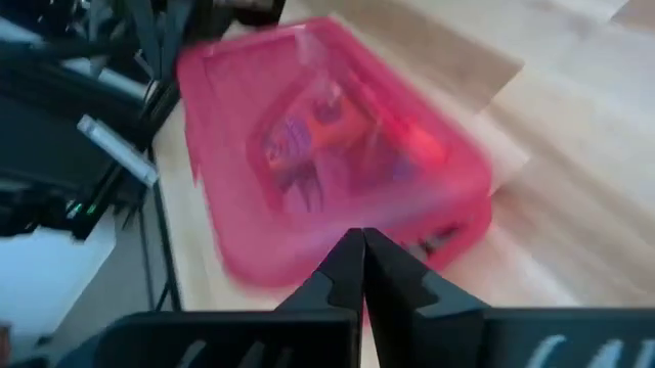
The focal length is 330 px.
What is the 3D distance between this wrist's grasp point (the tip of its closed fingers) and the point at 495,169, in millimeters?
141

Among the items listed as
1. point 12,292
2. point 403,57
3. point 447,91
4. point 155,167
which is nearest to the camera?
point 447,91

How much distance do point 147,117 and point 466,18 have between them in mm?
554

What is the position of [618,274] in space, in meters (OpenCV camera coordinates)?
(0.139, 0.044, 0.160)

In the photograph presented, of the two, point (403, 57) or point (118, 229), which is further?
point (118, 229)

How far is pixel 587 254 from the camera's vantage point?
170 mm

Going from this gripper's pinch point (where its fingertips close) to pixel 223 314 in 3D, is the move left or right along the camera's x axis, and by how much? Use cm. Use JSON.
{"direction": "left", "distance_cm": 2.2}

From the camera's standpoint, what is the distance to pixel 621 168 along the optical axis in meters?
0.17

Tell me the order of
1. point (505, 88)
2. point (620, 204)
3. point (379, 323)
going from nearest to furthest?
point (379, 323) → point (620, 204) → point (505, 88)

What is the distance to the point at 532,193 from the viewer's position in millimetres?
194

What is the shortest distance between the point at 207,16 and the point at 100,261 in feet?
10.72

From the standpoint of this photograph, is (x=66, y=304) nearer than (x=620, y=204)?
No

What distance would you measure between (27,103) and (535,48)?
637 millimetres

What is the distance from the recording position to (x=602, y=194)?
0.567 ft

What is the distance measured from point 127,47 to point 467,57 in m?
0.50

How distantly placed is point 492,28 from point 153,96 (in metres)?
0.58

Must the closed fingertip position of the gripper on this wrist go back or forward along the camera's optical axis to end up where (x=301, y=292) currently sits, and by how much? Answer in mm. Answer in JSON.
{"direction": "back", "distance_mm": 46}

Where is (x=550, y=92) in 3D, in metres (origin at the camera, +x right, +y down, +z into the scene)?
(0.134, -0.057, 0.203)

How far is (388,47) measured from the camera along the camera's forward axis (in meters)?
0.30

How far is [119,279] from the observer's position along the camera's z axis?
8.141 feet

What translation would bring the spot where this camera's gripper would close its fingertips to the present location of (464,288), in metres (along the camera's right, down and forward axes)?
(0.069, 0.045, 0.093)

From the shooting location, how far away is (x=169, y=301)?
399 millimetres

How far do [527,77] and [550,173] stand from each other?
6.8 centimetres

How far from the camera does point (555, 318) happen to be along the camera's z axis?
0.03 metres

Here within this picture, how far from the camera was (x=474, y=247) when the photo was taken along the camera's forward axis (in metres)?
0.21

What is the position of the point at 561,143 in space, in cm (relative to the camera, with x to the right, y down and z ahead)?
(13.3, -2.4, 19.2)

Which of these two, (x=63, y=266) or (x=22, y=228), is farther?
(x=63, y=266)
